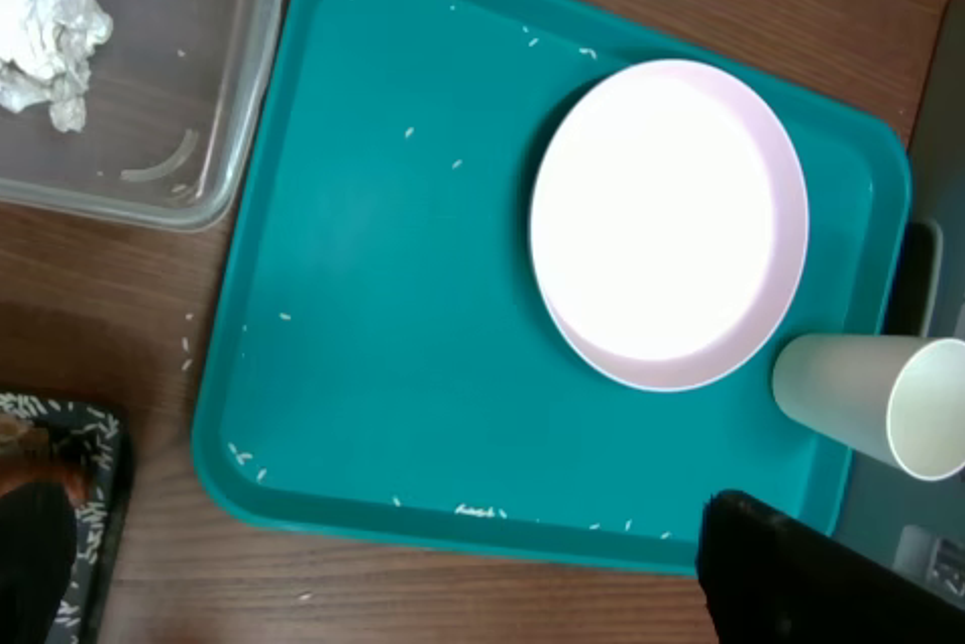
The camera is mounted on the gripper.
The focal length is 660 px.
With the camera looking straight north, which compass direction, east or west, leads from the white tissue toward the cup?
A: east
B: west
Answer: A
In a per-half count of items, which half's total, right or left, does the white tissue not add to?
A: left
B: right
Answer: B
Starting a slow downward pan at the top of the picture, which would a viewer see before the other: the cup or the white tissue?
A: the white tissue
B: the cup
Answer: A
